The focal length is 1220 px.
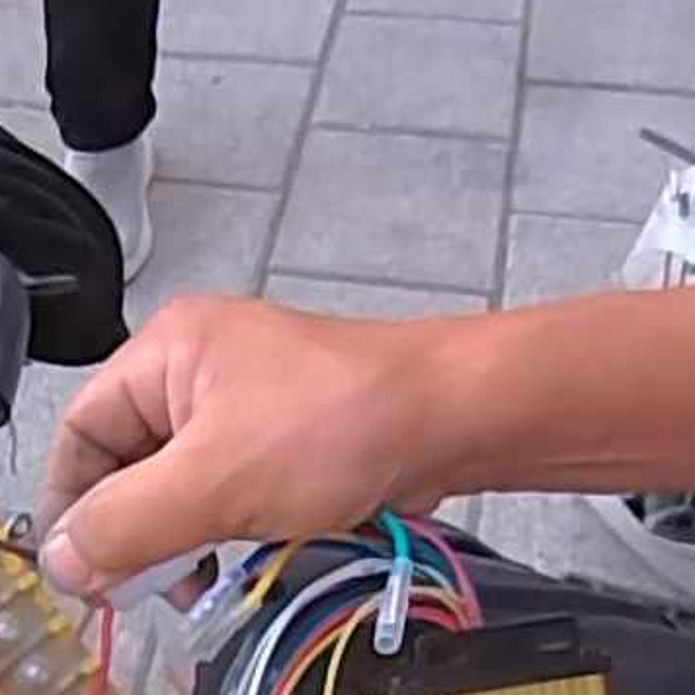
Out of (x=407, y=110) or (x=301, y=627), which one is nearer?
(x=301, y=627)

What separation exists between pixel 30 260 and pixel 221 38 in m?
1.009

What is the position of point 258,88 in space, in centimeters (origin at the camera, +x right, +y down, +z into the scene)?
(-10.5, -30.5, 142.3)

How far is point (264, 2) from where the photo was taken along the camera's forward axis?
5.030 ft

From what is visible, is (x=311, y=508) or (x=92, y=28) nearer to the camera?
(x=311, y=508)

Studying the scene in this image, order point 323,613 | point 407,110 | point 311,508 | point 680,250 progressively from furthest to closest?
point 407,110 > point 680,250 > point 323,613 > point 311,508

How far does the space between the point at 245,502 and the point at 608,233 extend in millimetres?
996

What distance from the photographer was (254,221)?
49.69 inches

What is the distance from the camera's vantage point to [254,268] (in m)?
1.218

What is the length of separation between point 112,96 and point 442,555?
2.934 feet

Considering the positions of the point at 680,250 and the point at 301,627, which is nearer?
the point at 301,627

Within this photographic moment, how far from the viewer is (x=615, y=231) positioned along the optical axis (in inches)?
50.00

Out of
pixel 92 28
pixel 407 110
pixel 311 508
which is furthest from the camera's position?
pixel 407 110

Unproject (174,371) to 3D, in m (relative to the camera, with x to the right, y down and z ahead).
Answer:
(-0.050, 0.007, 0.349)

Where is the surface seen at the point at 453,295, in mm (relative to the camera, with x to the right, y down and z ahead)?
(104, -51, 1206)

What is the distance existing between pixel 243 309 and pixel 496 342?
0.241ft

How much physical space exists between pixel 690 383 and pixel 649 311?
0.078 ft

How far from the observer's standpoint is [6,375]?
48.4 centimetres

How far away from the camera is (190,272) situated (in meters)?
1.215

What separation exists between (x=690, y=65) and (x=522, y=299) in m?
0.468

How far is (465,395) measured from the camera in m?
0.342

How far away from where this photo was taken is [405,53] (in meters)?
1.472

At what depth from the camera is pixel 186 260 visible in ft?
4.000
